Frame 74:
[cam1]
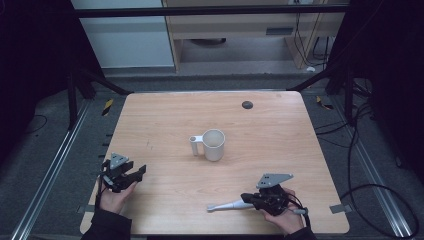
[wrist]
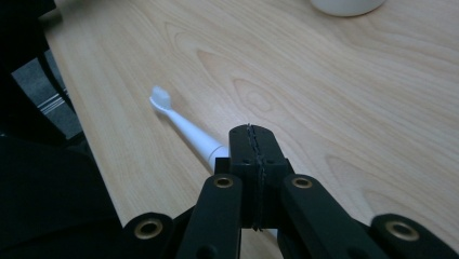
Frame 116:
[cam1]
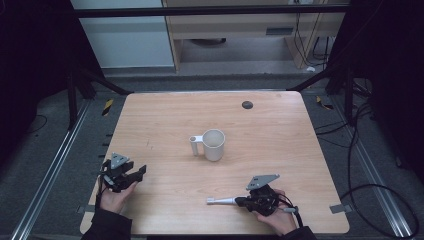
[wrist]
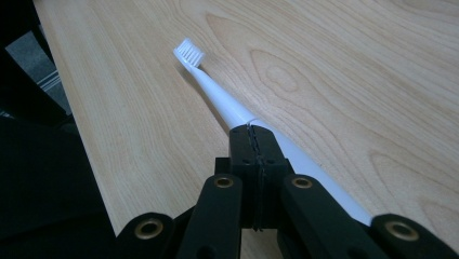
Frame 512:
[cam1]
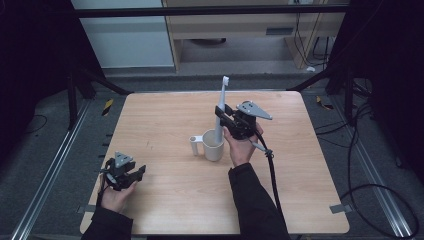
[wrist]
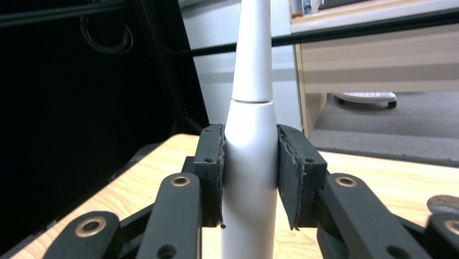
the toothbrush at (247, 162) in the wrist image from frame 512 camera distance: 9.3 centimeters
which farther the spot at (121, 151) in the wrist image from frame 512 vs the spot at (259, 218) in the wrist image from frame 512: the spot at (121, 151) in the wrist image from frame 512
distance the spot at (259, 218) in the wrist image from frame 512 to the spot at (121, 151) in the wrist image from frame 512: 136.4 centimeters
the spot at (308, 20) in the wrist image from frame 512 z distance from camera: 116.4 centimeters
